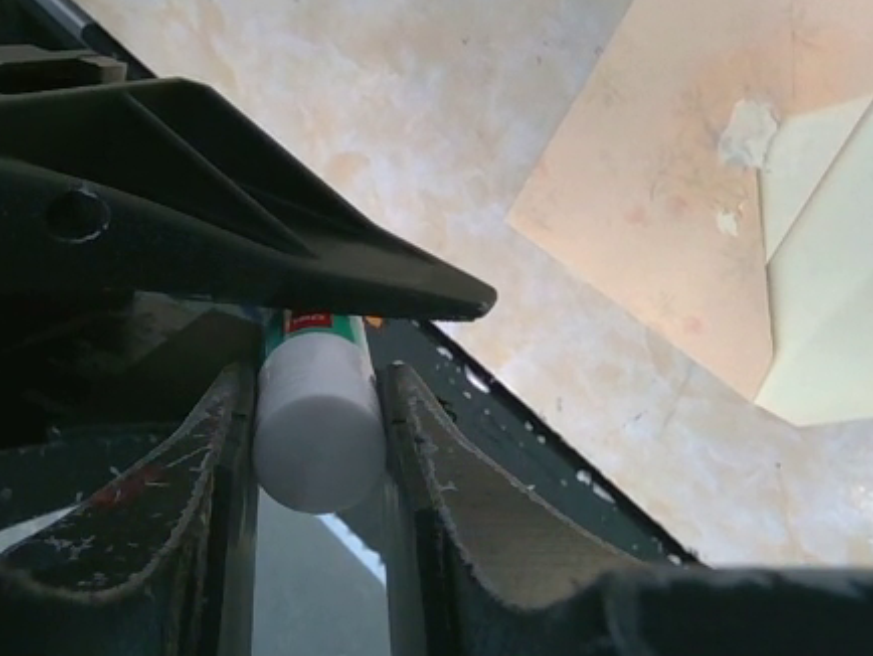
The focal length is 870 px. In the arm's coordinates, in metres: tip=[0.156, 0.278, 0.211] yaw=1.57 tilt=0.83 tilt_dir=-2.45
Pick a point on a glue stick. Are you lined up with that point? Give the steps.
Glue stick: at (316, 403)
Spot straight below the gripper: (654, 196)
Gap right in the picture ≈ 0.014 m (as if seen from straight overhead; perspective puts the point's pixel left of the landing spot)
Gap up in the picture ≈ 0.007 m (as if seen from straight overhead; perspective puts the point's pixel below the landing spot)
Picture right, in the arm's axes = (cos(yaw), sin(yaw)) = (cos(1.57), sin(1.57)) = (0.001, 1.000)
Picture up, in the arm's axes = (-sin(yaw), cos(yaw)) = (-1.000, 0.001)
Move = gap right × picture right + gap up × picture up = 0.014 × (0.001, 1.000) + 0.007 × (-1.000, 0.001) = (-0.007, 0.014) m
Goal = tip + move = (0.156, 0.278) + (-0.007, 0.014) = (0.149, 0.292) m
Length of the move = √((-0.007)² + 0.014²) = 0.016 m
Lined up (within 0.02 m)? 0.016 < 0.02, so yes
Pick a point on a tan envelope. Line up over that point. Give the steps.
Tan envelope: at (843, 180)
Spot straight below the gripper: (654, 196)
Gap right in the picture ≈ 0.059 m
Gap up in the picture ≈ 0.012 m
Picture right, in the arm's axes = (cos(yaw), sin(yaw)) = (cos(1.57), sin(1.57)) = (0.001, 1.000)
Picture up, in the arm's axes = (-sin(yaw), cos(yaw)) = (-1.000, 0.001)
Move = gap right × picture right + gap up × picture up = 0.059 × (0.001, 1.000) + 0.012 × (-1.000, 0.001) = (-0.012, 0.059) m
Goal = tip + move = (0.156, 0.278) + (-0.012, 0.059) = (0.144, 0.337) m
Length of the move = √((-0.012)² + 0.059²) = 0.060 m
Lined up already (within 0.02 m)? 0.060 ≥ 0.02, so no
